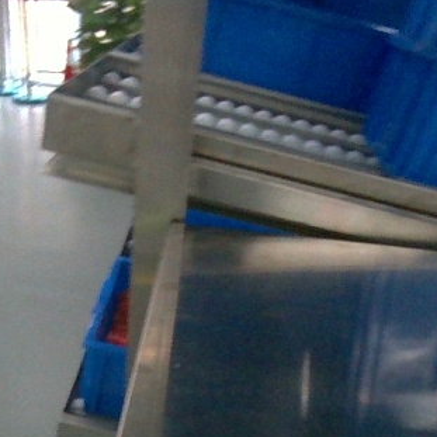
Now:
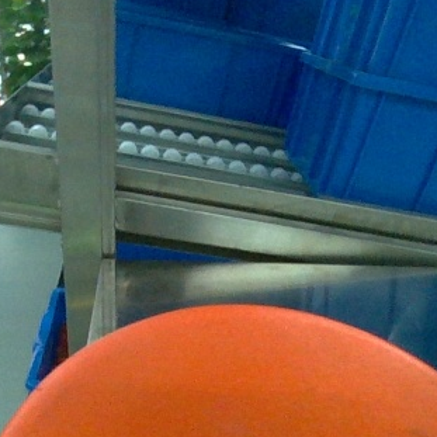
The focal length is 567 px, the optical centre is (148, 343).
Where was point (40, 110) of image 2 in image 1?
[121, 78]
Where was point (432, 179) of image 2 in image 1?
out of view
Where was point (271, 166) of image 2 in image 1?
[348, 149]
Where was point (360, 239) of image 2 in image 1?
[434, 224]
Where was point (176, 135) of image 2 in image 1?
[254, 112]
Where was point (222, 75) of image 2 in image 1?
[306, 55]
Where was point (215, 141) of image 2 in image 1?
[293, 120]
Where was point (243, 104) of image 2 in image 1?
[324, 86]
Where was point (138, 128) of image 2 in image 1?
[216, 102]
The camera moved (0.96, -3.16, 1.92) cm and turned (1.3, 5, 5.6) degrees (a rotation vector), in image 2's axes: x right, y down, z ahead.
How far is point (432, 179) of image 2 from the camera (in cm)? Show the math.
Match in image 1: out of view, so can't triangulate
Depth by eye ≈ 76.6 cm
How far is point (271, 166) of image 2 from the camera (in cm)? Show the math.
Match in image 1: (348, 149)
Lens distortion: small
Without the rotation = (348, 149) rotated by (-1.3, -5, -5.6) degrees = (274, 152)
Disparity in y = 152 - 166 = -14 px
Pixels from centre = 152 - 343 = -191 px
Depth = (focal length · move down - pixels from centre · move ahead) / disparity = (567 · (-3.16) - (-191) · 1.92) / (-14) = (-1791.72 - (-366.72)) / (-14) = -1425 / (-14) = 101.8 cm
